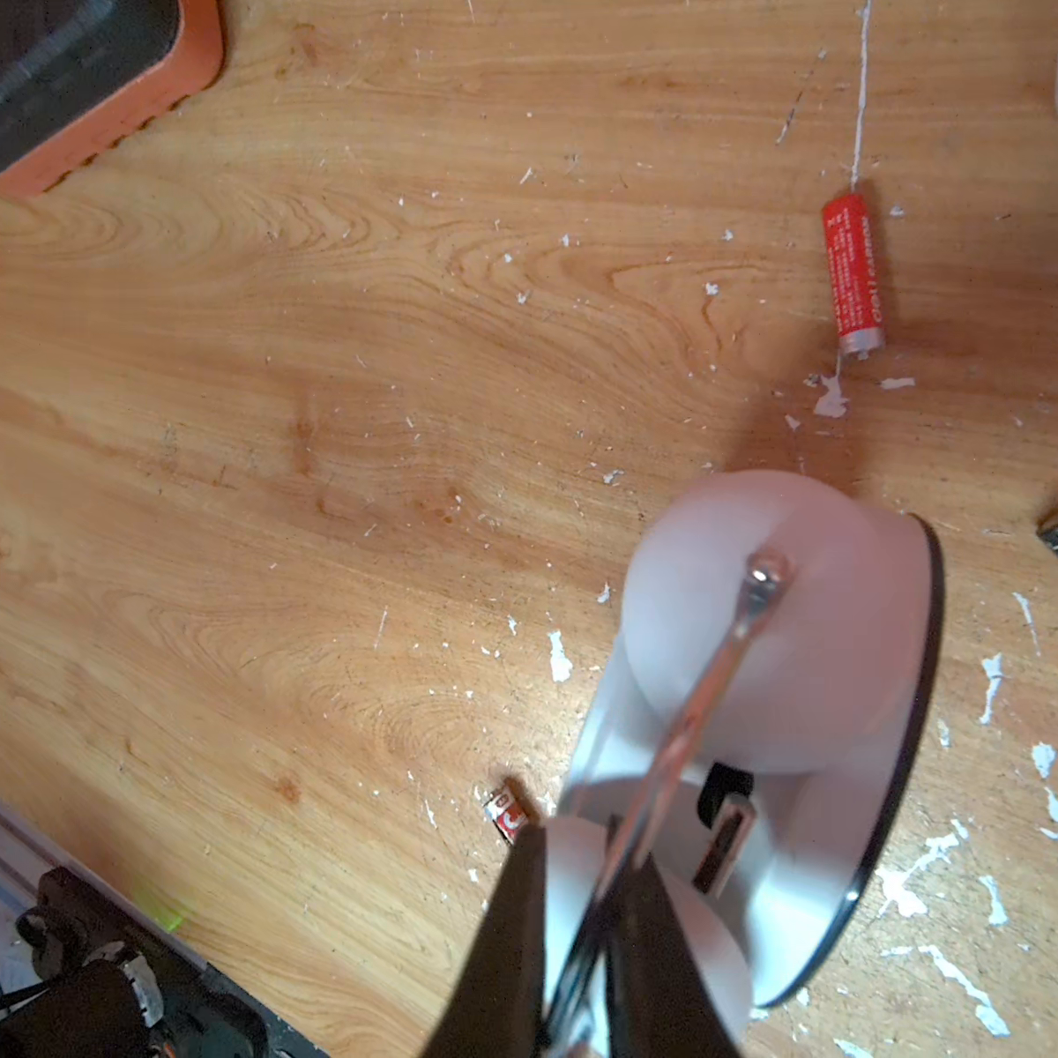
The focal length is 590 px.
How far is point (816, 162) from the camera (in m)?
0.21
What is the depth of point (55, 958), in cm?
36.6
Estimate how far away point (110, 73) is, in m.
0.29
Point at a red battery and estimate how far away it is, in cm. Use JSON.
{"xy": [848, 233], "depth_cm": 19.1}
